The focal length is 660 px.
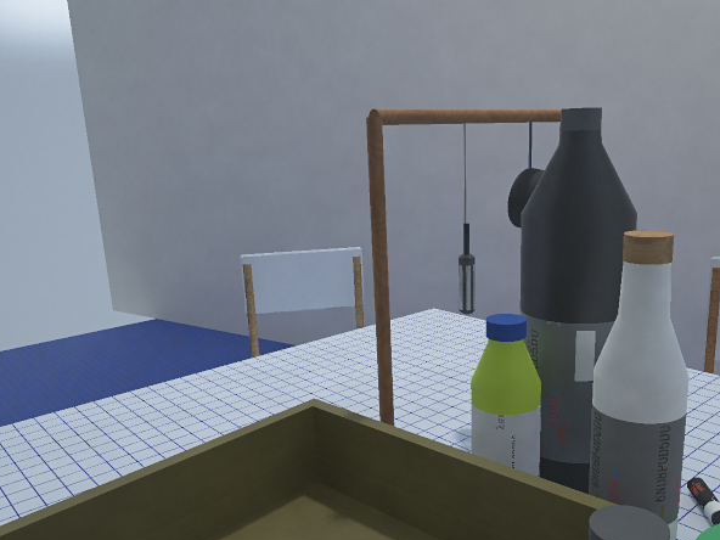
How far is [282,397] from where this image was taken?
78.8cm

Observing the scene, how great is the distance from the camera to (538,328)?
0.505 m

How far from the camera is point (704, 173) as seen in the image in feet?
8.353

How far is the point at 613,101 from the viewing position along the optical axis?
2.712 m

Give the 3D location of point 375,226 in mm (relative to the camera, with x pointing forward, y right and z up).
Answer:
(569, 14, 36)

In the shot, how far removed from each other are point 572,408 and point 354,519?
19.2cm

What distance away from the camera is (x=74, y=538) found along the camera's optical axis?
431mm

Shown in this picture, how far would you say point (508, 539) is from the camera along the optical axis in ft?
1.426

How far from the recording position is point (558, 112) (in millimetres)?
728

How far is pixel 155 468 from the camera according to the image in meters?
0.471

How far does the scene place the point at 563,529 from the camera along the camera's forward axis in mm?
402

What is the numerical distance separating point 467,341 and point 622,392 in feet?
1.822

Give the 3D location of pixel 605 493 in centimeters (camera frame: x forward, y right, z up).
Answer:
(42.7, 16.4, -14.9)

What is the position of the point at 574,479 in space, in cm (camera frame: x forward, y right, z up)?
(51.0, 17.1, -16.7)
